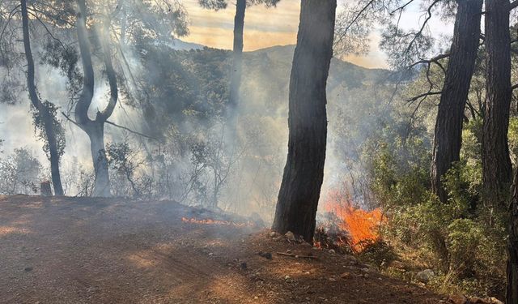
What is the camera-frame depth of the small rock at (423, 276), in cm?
567.2
